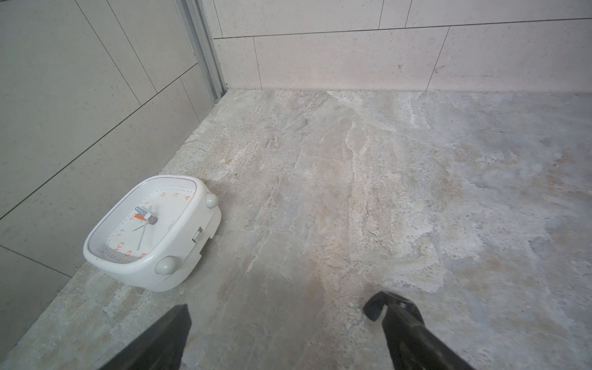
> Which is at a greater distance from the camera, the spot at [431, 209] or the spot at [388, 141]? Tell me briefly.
The spot at [388, 141] is deeper.
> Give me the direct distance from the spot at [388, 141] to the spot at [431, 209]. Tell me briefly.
My estimate is 10.2 cm.
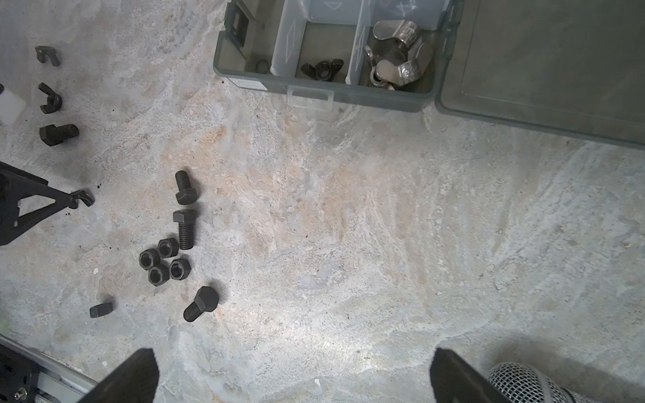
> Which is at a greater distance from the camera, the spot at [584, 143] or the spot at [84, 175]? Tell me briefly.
The spot at [84, 175] is deeper.
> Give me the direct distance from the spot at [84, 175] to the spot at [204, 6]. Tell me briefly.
My estimate is 25.8 cm.
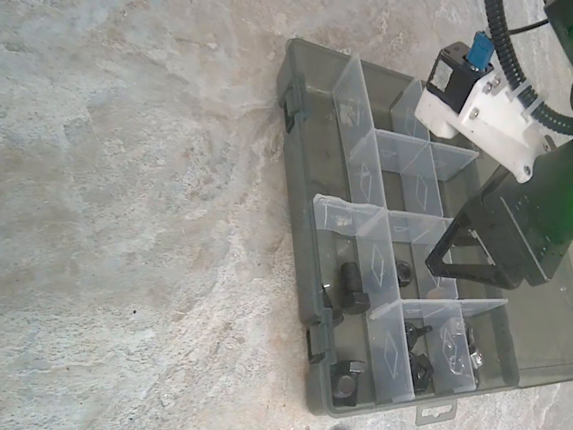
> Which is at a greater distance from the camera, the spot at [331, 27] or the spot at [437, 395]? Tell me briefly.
The spot at [331, 27] is deeper.
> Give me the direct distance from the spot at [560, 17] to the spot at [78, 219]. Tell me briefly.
My estimate is 31.7 cm.
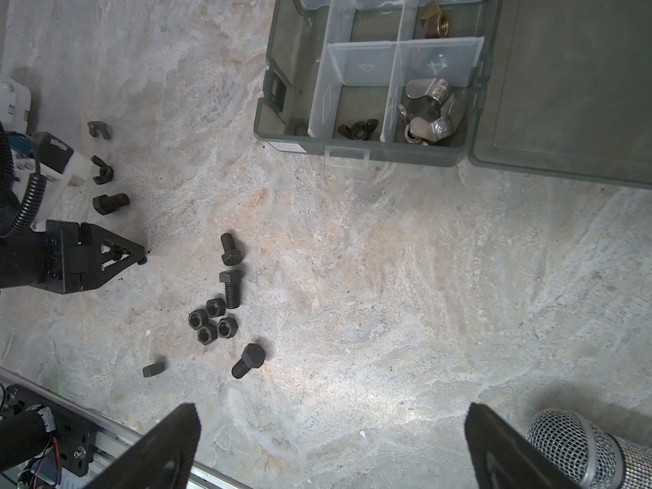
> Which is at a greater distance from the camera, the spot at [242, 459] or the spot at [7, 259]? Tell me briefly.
The spot at [242, 459] is deeper.
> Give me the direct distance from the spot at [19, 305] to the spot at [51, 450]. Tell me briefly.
My estimate is 23.2 cm.
